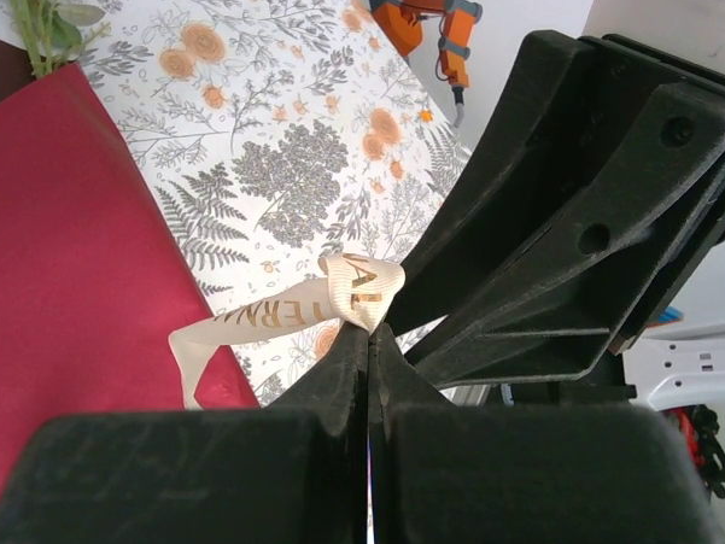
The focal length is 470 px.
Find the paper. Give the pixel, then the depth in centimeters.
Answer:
[68,244], 27.9 centimeters

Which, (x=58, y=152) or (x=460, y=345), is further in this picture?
(x=58, y=152)

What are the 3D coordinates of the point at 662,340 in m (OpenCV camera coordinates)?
(0.278, 0.064, 0.433)

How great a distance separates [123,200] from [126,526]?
0.32 meters

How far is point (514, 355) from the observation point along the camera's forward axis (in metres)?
0.17

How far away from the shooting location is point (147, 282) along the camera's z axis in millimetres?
309

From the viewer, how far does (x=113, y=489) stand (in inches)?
1.21

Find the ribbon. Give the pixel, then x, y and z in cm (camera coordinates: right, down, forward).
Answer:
(345, 294), at (-0.5, 0.7, 14.7)

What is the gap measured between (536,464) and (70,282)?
1.003ft

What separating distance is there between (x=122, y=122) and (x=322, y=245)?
0.641 ft

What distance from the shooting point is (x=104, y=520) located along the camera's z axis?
30 millimetres

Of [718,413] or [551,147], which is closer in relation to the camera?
[551,147]

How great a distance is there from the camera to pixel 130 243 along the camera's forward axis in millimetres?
307

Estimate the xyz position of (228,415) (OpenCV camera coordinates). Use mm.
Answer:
(-10, 10, 34)

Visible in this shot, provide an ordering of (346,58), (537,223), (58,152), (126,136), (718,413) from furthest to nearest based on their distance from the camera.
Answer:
(718,413)
(346,58)
(126,136)
(58,152)
(537,223)

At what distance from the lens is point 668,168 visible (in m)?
0.11

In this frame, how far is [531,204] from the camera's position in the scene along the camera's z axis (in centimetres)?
16.6

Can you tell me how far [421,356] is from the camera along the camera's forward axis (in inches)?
5.60

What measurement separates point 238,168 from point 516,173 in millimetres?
315
